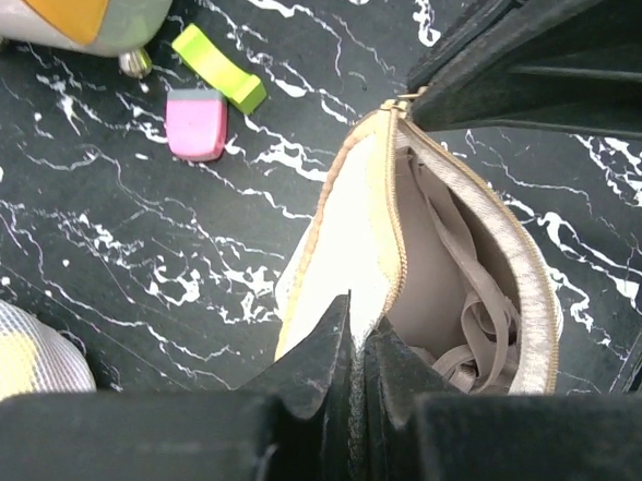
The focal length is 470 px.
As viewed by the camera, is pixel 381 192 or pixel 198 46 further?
pixel 198 46

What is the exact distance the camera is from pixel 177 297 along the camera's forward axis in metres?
0.375

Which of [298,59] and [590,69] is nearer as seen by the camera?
[590,69]

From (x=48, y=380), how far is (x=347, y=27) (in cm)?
34.4

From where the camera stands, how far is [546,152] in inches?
14.46

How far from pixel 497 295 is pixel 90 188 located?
1.134ft

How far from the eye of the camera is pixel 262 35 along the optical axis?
0.405m

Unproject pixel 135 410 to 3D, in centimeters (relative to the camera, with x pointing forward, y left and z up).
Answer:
(3.4, 1.3, -1.2)

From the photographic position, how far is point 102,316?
0.378m

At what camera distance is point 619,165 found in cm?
36.0

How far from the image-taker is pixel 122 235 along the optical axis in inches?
15.25

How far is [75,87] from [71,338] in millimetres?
205

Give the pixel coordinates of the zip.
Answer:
(394, 205)

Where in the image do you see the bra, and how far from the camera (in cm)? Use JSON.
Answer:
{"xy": [473, 319], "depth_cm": 17.2}

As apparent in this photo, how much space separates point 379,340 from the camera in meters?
0.104

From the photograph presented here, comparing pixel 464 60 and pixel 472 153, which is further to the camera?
pixel 472 153

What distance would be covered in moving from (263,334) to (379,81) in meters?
0.224

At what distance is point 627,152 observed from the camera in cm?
36.1

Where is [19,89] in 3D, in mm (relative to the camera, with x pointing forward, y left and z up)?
(416, 249, 125)
